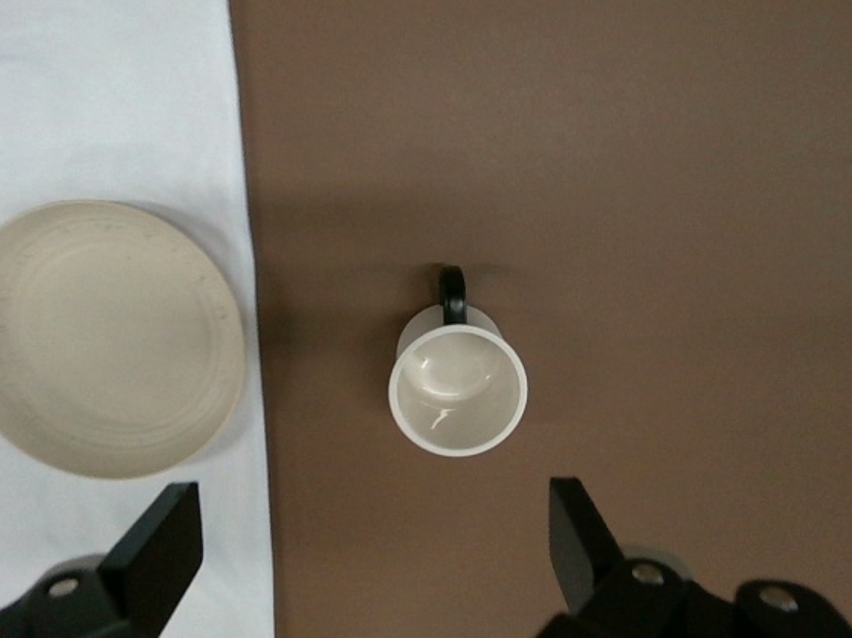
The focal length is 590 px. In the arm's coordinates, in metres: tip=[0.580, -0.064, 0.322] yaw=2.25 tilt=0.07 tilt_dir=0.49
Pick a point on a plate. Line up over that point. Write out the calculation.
Plate: pixel (100, 336)
Going straight down, the gripper lands at: (401, 280)
Offset right in the picture ≈ -0.233 m
Offset up in the picture ≈ -0.040 m
Picture right, in the arm's axes = (cos(yaw), sin(yaw)) = (cos(2.25), sin(2.25)) = (-0.628, 0.778)
Picture up, in the arm's axes = (-sin(yaw), cos(yaw)) = (-0.778, -0.628)
Move = offset right × picture right + offset up × picture up = -0.233 × (-0.628, 0.778) + (-0.040) × (-0.778, -0.628) = (0.177, -0.156) m
Target = tip + move = (0.580, -0.064) + (0.177, -0.156) = (0.757, -0.220) m
Distance to move = √(0.177² + (-0.156)²) = 0.236 m
Already lined up (within 0.02 m)? 0.236 ≥ 0.02, so no
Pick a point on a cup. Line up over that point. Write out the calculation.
Cup: pixel (460, 386)
Going straight down, the gripper lands at: (401, 280)
Offset right in the picture ≈ 0.046 m
Offset up in the picture ≈ -0.085 m
Picture right, in the arm's axes = (cos(yaw), sin(yaw)) = (cos(2.25), sin(2.25)) = (-0.628, 0.778)
Picture up, in the arm's axes = (-sin(yaw), cos(yaw)) = (-0.778, -0.628)
Move = offset right × picture right + offset up × picture up = 0.046 × (-0.628, 0.778) + (-0.085) × (-0.778, -0.628) = (0.037, 0.089) m
Target = tip + move = (0.580, -0.064) + (0.037, 0.089) = (0.617, 0.025) m
Distance to move = √(0.037² + 0.089²) = 0.096 m
Already lined up (within 0.02 m)? 0.096 ≥ 0.02, so no
